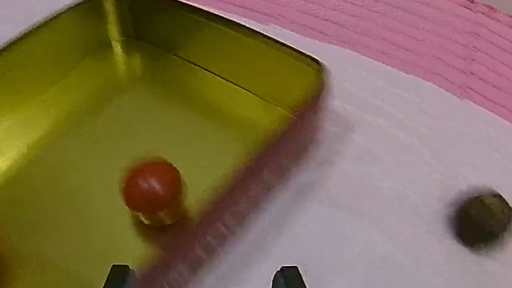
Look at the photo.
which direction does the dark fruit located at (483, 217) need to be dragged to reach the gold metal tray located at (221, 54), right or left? Left.
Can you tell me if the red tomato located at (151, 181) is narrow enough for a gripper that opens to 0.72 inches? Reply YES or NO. NO.
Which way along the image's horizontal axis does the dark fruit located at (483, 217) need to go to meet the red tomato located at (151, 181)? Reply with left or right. Left.
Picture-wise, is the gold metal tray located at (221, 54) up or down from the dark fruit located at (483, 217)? Up.
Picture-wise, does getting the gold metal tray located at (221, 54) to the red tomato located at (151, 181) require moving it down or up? Down.
